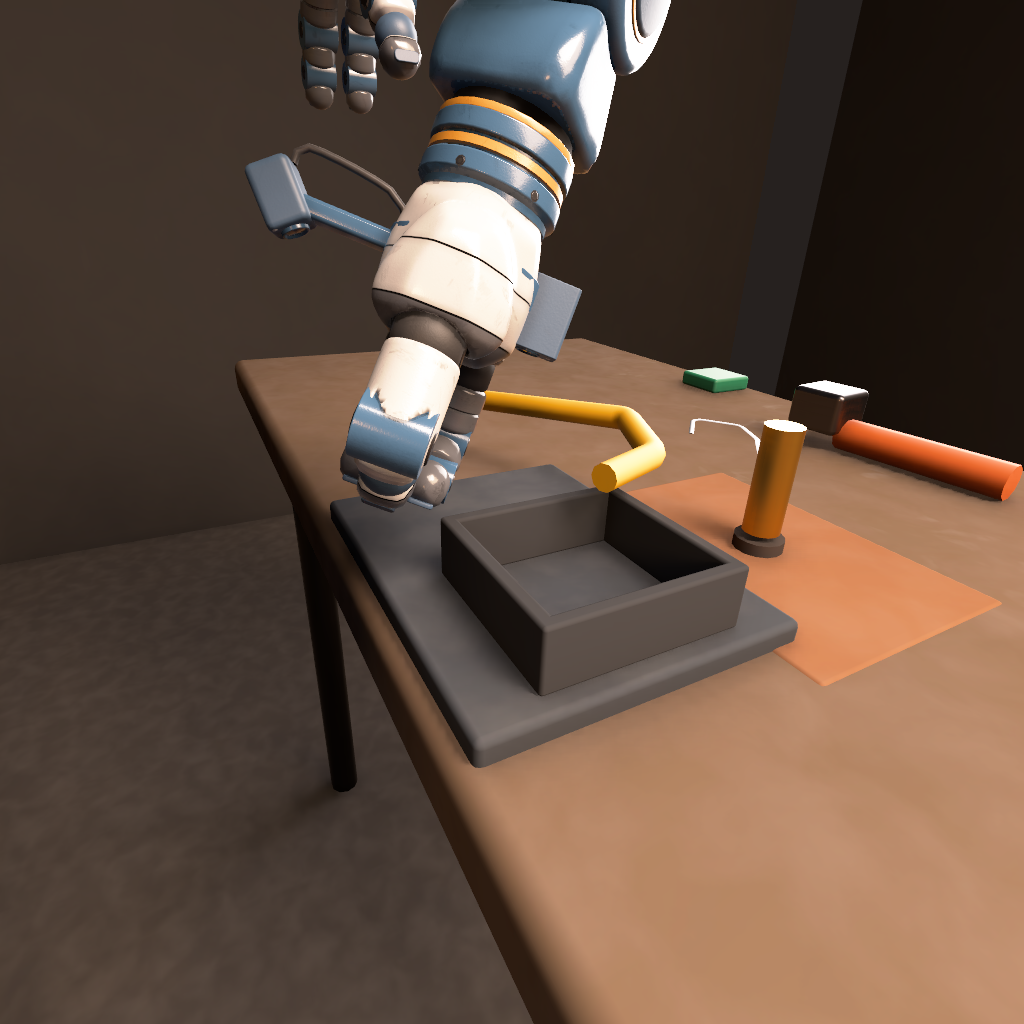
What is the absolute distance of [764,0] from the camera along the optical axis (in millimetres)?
2330

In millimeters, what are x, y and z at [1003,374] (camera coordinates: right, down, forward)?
(2158, -604, 2639)

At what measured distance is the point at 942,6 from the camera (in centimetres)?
259.5

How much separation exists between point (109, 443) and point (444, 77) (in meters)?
2.072

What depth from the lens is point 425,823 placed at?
1.118 m

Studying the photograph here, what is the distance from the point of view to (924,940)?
6.99 inches

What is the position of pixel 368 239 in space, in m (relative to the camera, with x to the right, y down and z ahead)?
(-0.058, -0.110, 0.242)

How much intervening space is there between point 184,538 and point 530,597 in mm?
2140

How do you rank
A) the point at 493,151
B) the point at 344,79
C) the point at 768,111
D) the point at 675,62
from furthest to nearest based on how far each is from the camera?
the point at 768,111 > the point at 675,62 > the point at 344,79 > the point at 493,151

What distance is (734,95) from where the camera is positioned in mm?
2433

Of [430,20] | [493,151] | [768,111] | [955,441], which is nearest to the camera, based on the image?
[493,151]

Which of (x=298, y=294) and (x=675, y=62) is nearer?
(x=298, y=294)

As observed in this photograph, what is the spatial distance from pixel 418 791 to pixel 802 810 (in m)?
1.099

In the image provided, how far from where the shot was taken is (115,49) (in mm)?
1544

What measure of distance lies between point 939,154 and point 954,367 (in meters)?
0.950

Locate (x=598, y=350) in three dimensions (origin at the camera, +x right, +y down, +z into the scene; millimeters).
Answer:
(144, -268, 998)

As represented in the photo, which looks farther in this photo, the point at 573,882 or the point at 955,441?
the point at 955,441

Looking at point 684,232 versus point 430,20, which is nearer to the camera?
point 430,20

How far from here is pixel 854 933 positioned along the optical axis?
17.9 cm

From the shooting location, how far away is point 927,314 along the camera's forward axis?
2863 mm

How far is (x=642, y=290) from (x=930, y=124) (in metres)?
1.547

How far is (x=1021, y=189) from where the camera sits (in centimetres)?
247.0

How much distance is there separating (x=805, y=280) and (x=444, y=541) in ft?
12.267
